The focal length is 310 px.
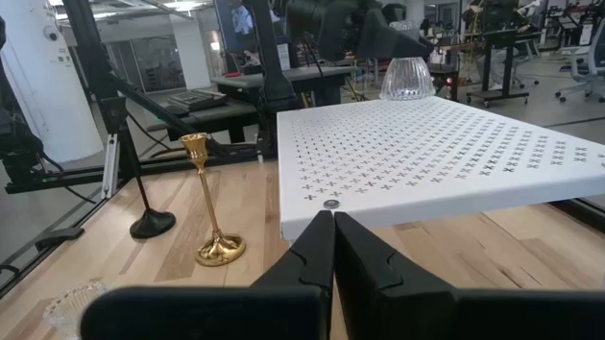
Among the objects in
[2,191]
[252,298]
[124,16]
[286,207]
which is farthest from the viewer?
[124,16]

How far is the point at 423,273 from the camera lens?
0.204ft

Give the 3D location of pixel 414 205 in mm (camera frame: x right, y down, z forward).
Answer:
(62, 19, 170)

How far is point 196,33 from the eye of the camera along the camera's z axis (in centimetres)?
332.4

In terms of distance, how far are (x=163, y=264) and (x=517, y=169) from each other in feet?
1.340

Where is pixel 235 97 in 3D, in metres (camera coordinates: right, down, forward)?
(-0.275, -0.299, 1.285)

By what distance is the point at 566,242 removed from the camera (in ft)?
1.172

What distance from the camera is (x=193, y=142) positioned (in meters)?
0.362

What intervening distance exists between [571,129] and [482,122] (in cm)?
403.8

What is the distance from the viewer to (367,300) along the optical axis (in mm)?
64

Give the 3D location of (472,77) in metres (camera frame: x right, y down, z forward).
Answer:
(2.151, -1.168, 3.885)

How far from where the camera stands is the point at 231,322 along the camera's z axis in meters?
0.034

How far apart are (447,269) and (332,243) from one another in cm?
31.9

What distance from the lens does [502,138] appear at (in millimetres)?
250

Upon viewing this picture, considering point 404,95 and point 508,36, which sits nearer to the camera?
point 404,95

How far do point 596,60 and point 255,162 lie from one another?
4.931m

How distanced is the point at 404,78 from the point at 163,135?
846mm

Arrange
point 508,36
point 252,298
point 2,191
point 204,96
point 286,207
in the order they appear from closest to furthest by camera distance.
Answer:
point 252,298 < point 286,207 < point 2,191 < point 204,96 < point 508,36

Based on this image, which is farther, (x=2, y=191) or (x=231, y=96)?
(x=231, y=96)

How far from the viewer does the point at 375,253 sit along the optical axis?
0.071m

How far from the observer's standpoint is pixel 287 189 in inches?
8.05

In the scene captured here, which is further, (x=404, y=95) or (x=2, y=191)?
(x=2, y=191)

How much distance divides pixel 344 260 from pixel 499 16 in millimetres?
4540
